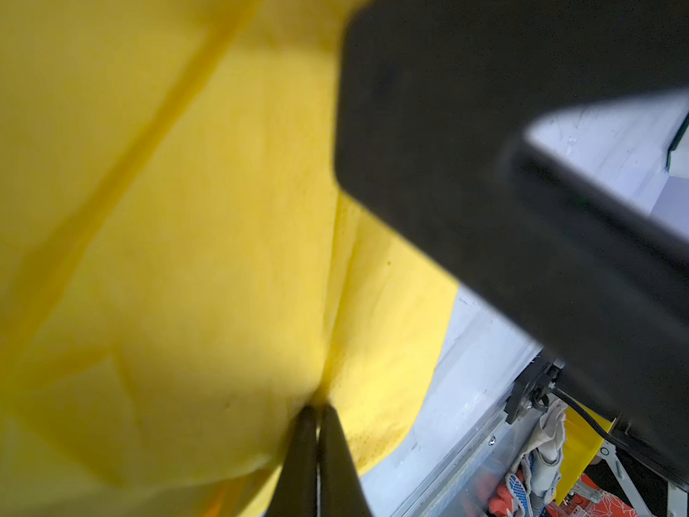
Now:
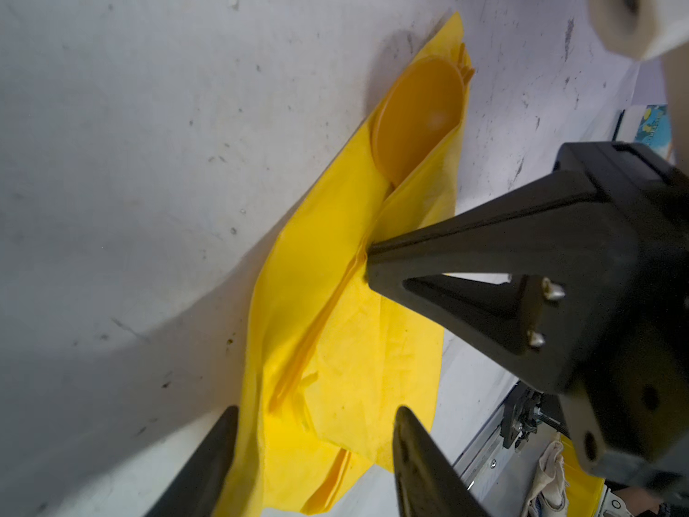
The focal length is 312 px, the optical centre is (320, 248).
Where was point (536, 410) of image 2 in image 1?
[551, 385]
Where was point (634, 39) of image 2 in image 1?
moved
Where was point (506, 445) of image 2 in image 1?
[509, 421]
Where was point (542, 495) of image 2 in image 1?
[537, 450]
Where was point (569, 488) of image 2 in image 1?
[567, 444]
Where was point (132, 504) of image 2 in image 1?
out of view
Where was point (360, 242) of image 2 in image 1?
moved
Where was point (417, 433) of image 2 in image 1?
on the gripper
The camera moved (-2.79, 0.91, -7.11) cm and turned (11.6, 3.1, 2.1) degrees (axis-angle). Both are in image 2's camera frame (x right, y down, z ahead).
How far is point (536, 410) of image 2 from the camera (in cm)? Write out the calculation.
Same point in image 1: (551, 385)
Lens distortion: small, but non-square pixels can throw off triangulation
Depth ~ 38.8 cm
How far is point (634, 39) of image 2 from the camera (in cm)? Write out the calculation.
Same point in image 1: it moved, so can't triangulate
Depth ~ 6.6 cm
